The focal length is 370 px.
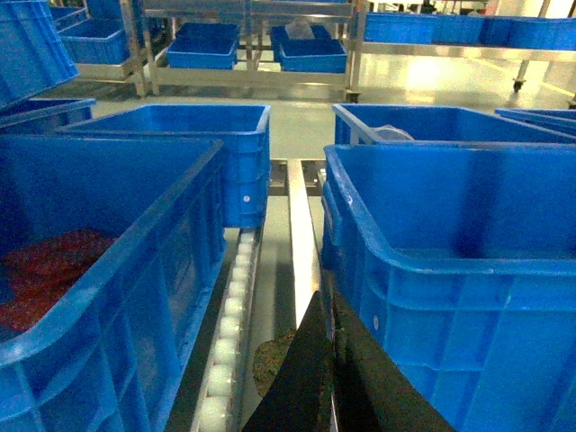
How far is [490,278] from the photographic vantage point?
20.9 centimetres

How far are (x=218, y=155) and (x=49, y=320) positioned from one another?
352 millimetres

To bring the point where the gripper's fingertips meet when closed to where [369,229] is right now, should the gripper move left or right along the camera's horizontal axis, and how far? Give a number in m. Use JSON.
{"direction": "right", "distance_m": 0.041}

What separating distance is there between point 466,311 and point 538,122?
2.785ft

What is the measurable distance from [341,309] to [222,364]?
1.020ft

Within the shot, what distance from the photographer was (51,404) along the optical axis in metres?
0.161

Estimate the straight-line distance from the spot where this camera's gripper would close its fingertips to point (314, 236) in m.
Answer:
0.496

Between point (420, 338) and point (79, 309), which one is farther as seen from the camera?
point (420, 338)

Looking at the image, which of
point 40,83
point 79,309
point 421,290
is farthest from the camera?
point 40,83

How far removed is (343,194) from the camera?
1.057ft

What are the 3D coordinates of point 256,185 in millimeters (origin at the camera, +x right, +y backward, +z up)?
(-66, -609, 64)

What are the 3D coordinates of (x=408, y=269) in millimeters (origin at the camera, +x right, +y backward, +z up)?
(62, -204, -25)

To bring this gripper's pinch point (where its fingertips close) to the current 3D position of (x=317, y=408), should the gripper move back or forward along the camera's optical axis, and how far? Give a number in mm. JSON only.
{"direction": "back", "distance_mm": 31}

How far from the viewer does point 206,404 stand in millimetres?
322

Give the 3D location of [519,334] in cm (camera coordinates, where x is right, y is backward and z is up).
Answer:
(14.1, -23.0, -7.0)

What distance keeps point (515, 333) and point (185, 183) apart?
28.8 centimetres

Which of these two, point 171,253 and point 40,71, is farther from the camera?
point 40,71

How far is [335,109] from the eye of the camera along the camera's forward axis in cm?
93.4

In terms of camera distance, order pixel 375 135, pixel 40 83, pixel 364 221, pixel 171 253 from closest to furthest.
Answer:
pixel 364 221, pixel 171 253, pixel 375 135, pixel 40 83

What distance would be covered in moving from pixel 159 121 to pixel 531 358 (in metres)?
0.959

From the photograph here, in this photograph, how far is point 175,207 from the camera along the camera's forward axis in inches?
12.68

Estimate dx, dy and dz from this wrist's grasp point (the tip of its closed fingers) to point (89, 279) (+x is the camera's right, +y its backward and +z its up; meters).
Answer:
(-0.116, -0.088, -0.006)

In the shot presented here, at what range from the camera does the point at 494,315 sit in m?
0.222

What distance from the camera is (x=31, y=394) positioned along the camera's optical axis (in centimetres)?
14.8

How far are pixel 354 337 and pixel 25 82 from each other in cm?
92.0

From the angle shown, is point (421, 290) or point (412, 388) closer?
point (412, 388)

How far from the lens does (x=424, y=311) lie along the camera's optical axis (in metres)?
0.224
